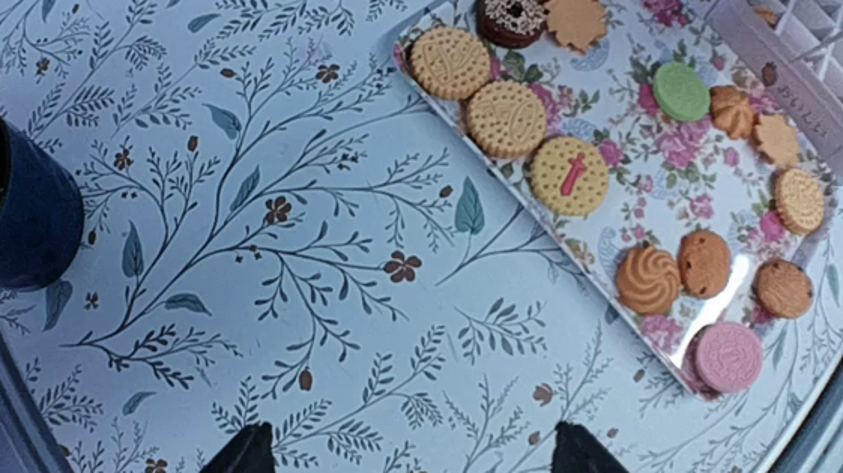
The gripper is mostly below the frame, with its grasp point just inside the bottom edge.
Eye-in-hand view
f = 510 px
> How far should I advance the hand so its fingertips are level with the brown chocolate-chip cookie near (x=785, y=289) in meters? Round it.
Roughly 0.15 m.
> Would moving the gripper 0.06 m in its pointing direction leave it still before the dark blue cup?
Yes
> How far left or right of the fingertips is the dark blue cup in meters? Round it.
Roughly 0.19 m left.
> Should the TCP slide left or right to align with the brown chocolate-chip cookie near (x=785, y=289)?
Easy: right.
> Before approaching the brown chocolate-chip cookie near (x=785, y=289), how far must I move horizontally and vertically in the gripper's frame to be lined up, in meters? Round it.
Move the gripper 0.24 m right and 0.08 m down.
